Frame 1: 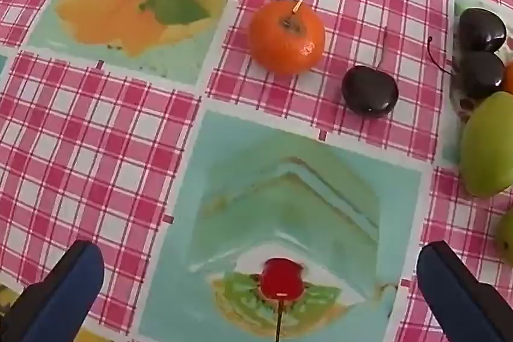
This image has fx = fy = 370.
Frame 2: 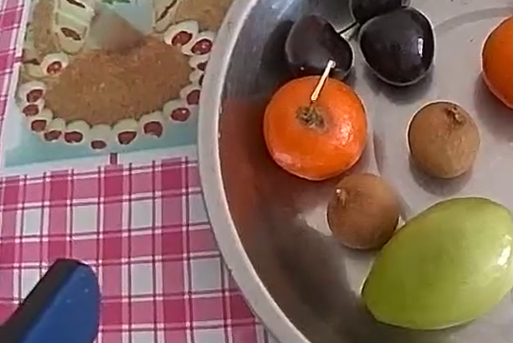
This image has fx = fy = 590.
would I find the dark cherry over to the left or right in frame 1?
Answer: right
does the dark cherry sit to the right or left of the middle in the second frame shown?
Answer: right
